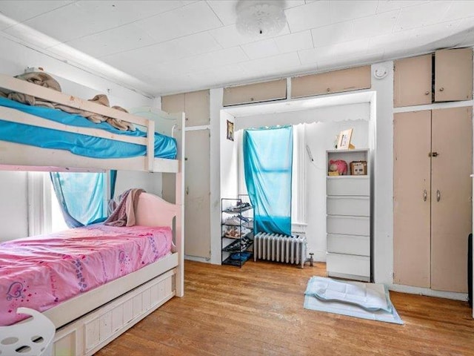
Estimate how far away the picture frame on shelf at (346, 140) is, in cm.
320.5
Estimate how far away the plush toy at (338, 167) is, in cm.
317.2
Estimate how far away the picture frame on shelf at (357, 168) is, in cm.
306.6
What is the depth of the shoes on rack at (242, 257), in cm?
385.4
